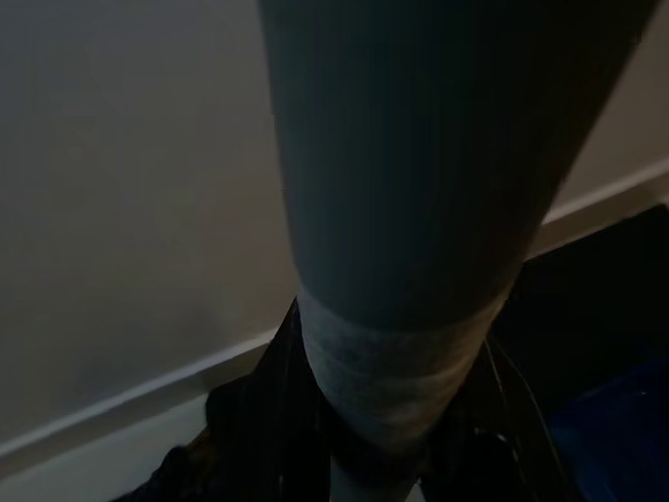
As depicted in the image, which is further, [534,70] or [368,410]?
[368,410]

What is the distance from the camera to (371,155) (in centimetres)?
4.6

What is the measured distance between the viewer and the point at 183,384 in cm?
77.6

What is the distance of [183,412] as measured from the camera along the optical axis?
31.89 inches

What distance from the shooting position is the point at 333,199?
5.2cm

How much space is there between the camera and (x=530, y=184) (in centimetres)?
4.7

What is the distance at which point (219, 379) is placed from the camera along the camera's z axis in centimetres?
79.4

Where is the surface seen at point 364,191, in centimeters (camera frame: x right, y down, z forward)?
(0.3, -0.6, 4.9)

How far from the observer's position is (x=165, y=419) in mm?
811

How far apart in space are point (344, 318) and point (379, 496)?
42 millimetres

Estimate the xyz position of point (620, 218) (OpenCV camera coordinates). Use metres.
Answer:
(0.497, -0.056, 0.794)

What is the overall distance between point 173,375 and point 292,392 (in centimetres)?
77.0

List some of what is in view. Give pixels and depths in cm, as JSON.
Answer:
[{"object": "handle", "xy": [424, 257], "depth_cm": 5.1}]

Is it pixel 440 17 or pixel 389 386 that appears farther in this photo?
pixel 389 386

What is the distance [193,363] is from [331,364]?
0.763 metres

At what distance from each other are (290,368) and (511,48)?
0.167ft

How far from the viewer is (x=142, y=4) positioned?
33.5cm

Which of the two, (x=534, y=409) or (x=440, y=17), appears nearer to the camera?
(x=440, y=17)
